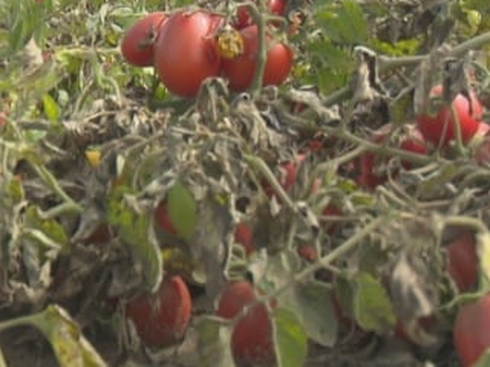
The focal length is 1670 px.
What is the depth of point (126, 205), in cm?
113.5
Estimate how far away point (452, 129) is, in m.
1.282
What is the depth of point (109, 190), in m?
1.177
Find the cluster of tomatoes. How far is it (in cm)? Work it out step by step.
Location: (212, 46)
Endpoints: (120, 51), (284, 42)
Size in the image = sqrt((284 - 120)^2 + (51 - 42)^2) = 164 px
Physical size ≈ 12.9 cm
Distance = focal length * physical size / size in the image = 1670 * 12.9 / 164 = 131.4 cm
